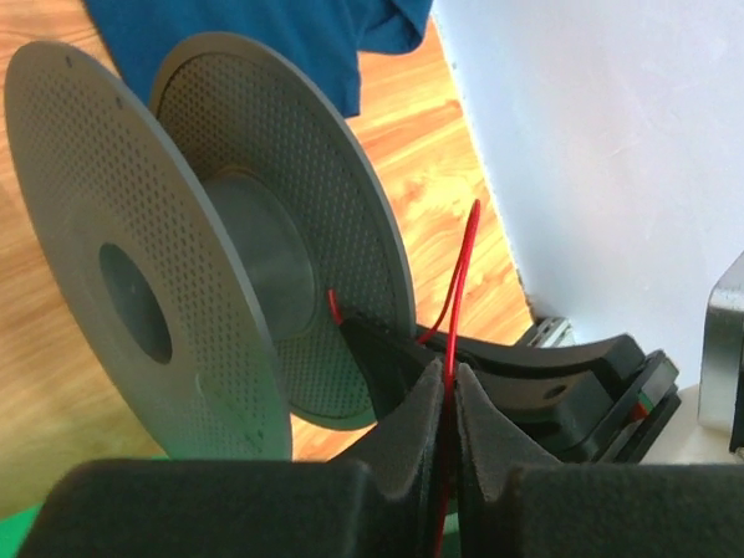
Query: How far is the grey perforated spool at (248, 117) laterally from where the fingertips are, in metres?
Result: left by 0.080 metres
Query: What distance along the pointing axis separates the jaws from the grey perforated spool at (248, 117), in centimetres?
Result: 10.5 centimetres
